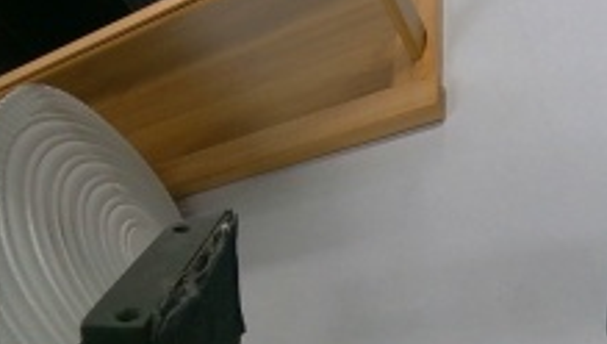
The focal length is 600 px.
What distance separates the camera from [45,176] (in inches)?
7.98

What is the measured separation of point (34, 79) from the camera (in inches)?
21.72

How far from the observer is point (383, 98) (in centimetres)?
26.4

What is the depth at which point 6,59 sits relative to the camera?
6.147 ft

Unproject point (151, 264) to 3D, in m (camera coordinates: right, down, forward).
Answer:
(-0.021, 0.013, 0.086)

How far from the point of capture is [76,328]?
0.17 metres

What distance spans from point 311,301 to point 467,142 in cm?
8.7

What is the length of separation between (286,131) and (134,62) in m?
0.22

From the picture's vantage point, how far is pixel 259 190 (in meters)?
0.29

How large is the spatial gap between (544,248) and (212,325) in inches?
5.33

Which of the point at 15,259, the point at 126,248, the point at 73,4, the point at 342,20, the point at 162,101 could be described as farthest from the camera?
the point at 73,4

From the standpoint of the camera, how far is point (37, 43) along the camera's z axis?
1.93 meters

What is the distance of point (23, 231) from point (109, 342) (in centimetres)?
12.2

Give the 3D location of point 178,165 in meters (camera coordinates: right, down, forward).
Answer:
(-0.063, -0.003, 0.321)

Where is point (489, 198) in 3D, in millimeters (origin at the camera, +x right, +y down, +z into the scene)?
(67, 9, 212)

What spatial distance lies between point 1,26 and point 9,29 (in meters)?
0.02

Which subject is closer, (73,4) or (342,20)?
(342,20)

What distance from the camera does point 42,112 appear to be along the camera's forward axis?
0.23 m

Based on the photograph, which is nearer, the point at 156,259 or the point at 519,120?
the point at 156,259

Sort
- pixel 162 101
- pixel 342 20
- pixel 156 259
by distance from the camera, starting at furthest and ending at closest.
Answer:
pixel 162 101 → pixel 342 20 → pixel 156 259

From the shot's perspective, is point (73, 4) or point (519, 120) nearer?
point (519, 120)

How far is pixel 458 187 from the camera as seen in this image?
0.732ft

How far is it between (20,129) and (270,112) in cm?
13.4
